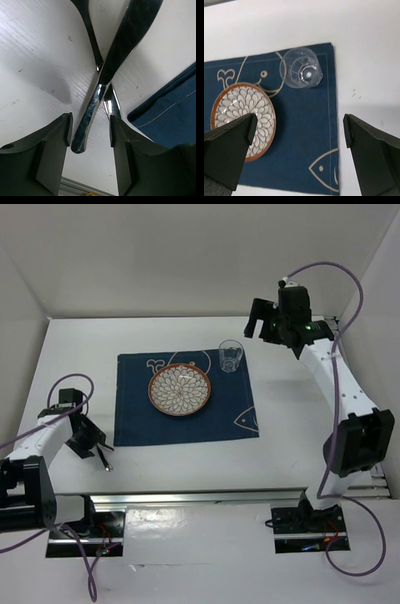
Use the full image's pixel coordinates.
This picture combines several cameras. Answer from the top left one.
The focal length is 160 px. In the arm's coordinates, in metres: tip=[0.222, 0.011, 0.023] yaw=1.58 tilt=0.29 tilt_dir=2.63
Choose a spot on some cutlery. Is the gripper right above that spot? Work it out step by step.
Cutlery: pixel (125, 36)
Where the gripper would land: (88, 111)
Offset right in the image ≈ 0.028 m
Offset up in the image ≈ 0.071 m
Image right, in the arm's axes = (cos(yaw), sin(yaw)) = (cos(1.58), sin(1.58)) = (-0.009, 1.000)
Image up, in the arm's axes = (-sin(yaw), cos(yaw)) = (-1.000, -0.009)
Move = offset right · image right + offset up · image up = 0.028 · (-0.009, 1.000) + 0.071 · (-1.000, -0.009) = (-0.071, 0.027) m
Target = tip + move = (0.222, 0.011) + (-0.071, 0.027) = (0.151, 0.038) m
Length of the move = √((-0.071)² + 0.027²) = 0.076 m
Lined up (within 0.02 m)? 0.076 ≥ 0.02, so no
